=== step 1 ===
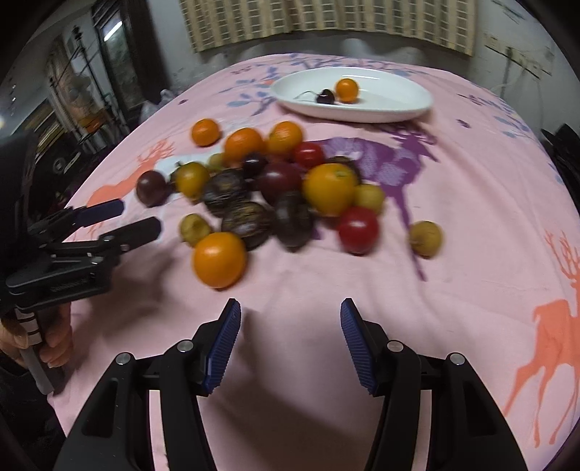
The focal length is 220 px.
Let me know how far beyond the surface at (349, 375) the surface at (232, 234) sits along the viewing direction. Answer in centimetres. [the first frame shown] around 3.6 centimetres
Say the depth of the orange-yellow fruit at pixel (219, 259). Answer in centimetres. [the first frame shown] around 13.3 centimetres
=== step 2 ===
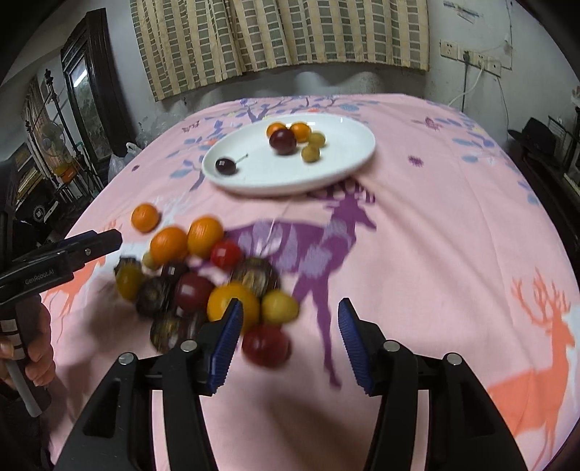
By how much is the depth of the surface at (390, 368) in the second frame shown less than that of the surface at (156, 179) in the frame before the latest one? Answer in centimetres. 13.6 centimetres
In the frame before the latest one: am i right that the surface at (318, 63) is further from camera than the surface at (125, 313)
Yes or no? yes
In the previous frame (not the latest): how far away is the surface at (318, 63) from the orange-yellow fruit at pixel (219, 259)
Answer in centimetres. around 56.2 centimetres
